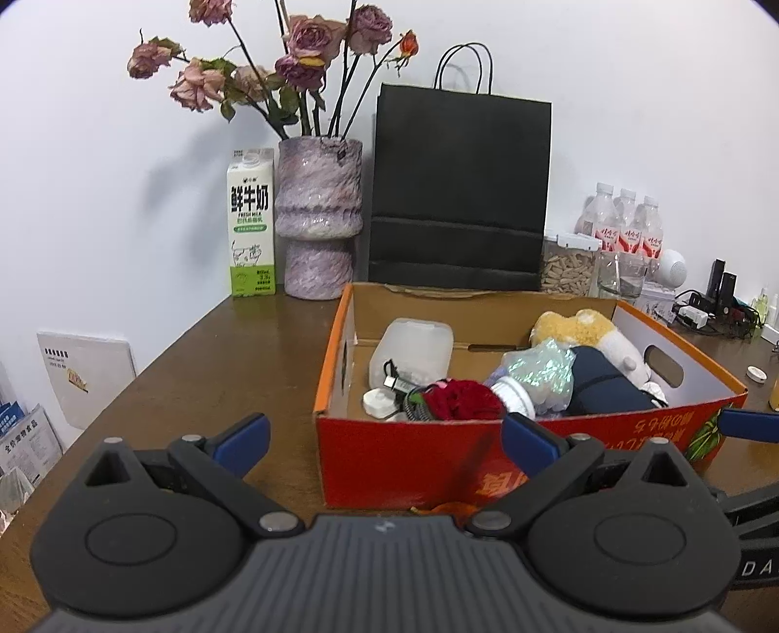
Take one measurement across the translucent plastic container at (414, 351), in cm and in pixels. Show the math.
Physical size ≈ 7.2 cm
Edge pixels: (373, 353), (452, 353)
Apparent size = 452 - 373 = 79 px
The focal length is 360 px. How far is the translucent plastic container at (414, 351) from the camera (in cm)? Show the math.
Distance from the camera = focal length · physical size / apparent size = 360 · 7.2 / 79 = 32.8 cm
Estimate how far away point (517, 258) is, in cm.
51.2
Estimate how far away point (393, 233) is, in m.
0.508
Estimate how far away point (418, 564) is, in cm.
4.8
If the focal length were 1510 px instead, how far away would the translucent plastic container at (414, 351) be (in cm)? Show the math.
Distance from the camera = focal length · physical size / apparent size = 1510 · 7.2 / 79 = 137.6 cm
